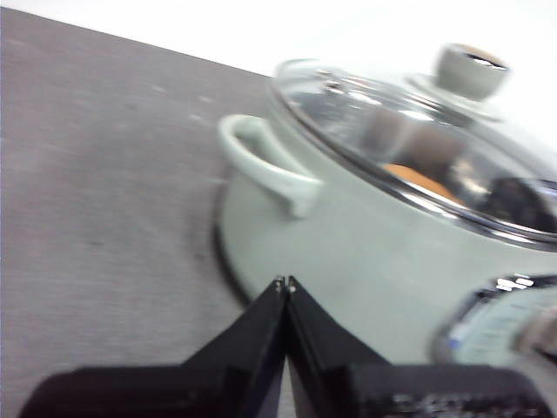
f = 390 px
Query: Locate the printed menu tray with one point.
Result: No printed menu tray in view.
